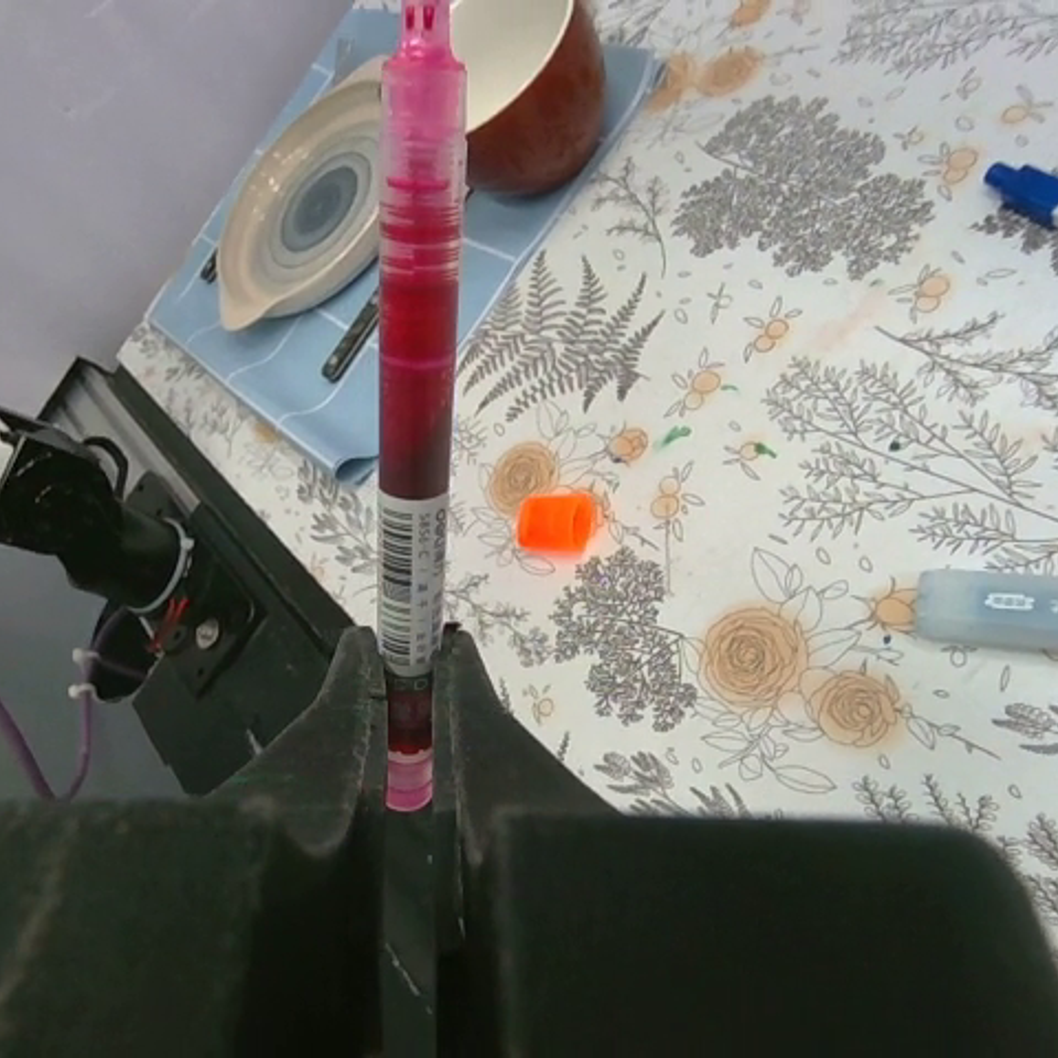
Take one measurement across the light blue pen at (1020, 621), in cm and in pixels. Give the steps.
Physical span ≈ 2.5 cm
Opposite edges: (1018, 652), (1025, 575)
Apparent span = √((1025 − 1018)² + (652 − 575)²) = 77 px
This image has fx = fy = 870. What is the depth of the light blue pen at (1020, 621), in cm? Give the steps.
Depth = focal length × physical span ÷ apparent span = 870 × 2.5 ÷ 77 = 28.2 cm
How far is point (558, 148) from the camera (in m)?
0.45
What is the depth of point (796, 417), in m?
0.36
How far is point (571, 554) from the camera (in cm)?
39.9
